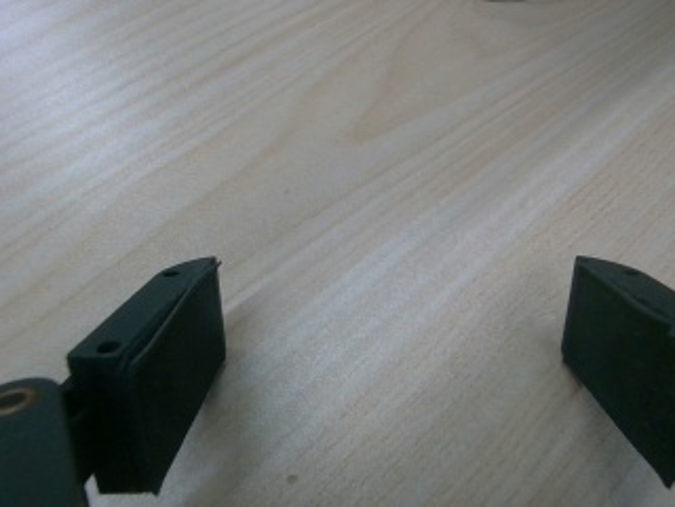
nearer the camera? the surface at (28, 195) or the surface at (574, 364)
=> surface at (574, 364)
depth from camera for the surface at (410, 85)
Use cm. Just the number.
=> 14.5
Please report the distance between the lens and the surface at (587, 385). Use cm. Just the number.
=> 9.2
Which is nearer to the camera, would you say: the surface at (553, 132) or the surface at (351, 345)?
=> surface at (351, 345)
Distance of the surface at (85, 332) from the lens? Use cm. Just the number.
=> 10.8
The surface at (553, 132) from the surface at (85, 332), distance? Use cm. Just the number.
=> 13.7
